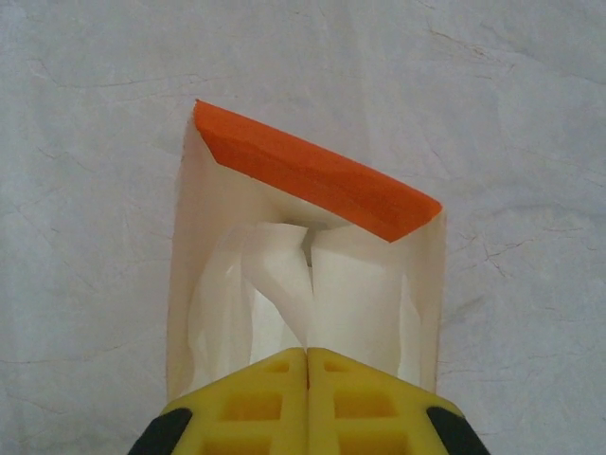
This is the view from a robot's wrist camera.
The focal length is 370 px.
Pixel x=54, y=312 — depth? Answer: 18.6 centimetres
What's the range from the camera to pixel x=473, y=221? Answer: 20.7 centimetres
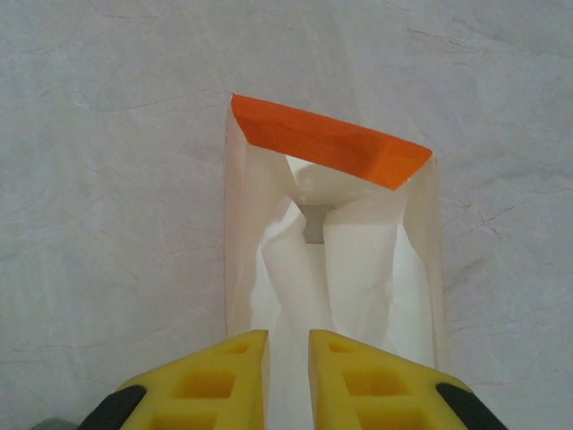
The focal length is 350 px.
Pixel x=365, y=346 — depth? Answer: 7.8 centimetres
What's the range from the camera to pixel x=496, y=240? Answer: 21.2 centimetres
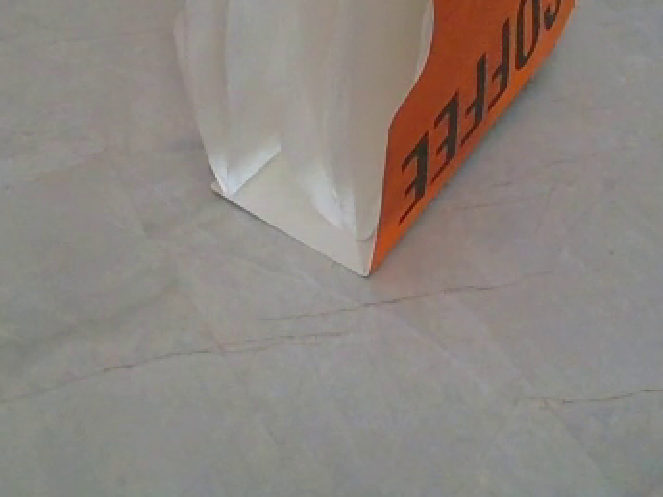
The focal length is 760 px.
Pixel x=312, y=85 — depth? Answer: 18.2 centimetres
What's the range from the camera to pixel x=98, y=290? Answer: 19.7 centimetres
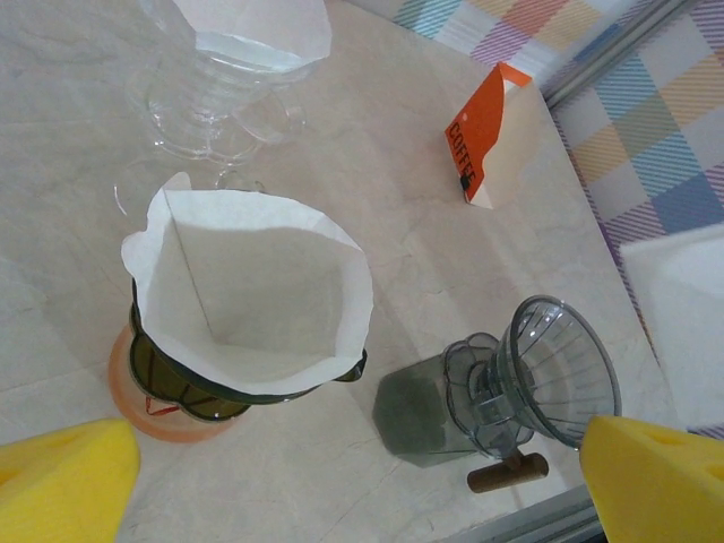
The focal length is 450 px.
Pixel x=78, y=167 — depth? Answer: 34.9 centimetres
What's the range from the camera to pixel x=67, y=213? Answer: 33.1 centimetres
